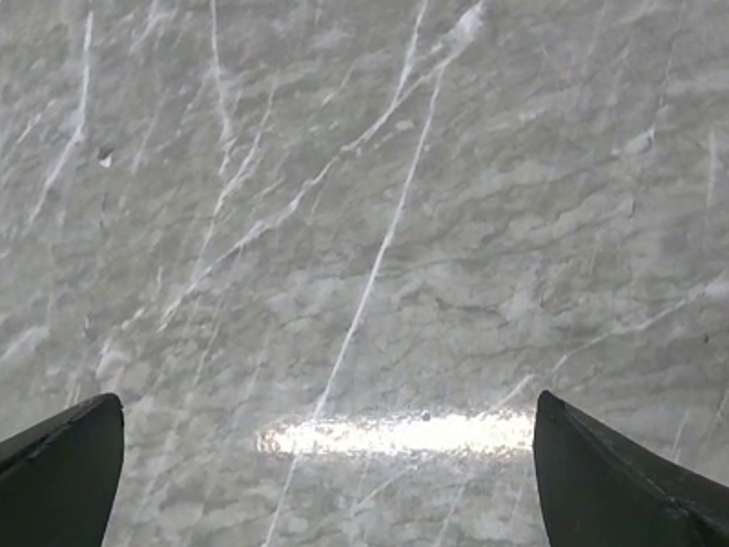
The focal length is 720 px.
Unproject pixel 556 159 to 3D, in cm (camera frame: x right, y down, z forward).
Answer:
(7.8, -4.6, 29.7)

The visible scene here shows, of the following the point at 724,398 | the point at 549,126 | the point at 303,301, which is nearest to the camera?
the point at 724,398

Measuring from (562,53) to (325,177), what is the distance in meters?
0.120

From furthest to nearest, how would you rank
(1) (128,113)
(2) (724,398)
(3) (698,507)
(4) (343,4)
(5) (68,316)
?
(1) (128,113)
(5) (68,316)
(4) (343,4)
(2) (724,398)
(3) (698,507)

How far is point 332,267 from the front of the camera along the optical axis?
1.093ft

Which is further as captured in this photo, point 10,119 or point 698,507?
point 10,119

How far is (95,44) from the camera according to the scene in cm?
48.2

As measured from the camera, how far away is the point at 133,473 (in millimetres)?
353

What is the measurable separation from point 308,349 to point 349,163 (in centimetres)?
9.2

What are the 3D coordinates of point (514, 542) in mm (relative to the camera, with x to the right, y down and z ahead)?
(55, 98, 256)

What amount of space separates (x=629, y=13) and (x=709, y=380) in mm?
154

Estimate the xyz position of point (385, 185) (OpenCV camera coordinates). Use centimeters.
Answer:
(0.9, -4.0, 33.4)

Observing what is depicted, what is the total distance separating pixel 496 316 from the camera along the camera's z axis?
287 mm

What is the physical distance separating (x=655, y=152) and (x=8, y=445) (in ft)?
0.814

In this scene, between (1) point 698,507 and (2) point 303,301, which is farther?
(2) point 303,301

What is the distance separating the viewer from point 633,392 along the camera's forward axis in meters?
0.254

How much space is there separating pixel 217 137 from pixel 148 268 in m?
0.081

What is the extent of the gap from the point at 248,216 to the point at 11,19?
12.51 inches

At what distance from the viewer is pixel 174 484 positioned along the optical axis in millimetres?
339

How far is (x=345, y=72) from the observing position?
36.7cm

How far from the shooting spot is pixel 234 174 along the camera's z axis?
383 mm

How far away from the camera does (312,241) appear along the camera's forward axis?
1.129 ft

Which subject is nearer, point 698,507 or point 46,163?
point 698,507
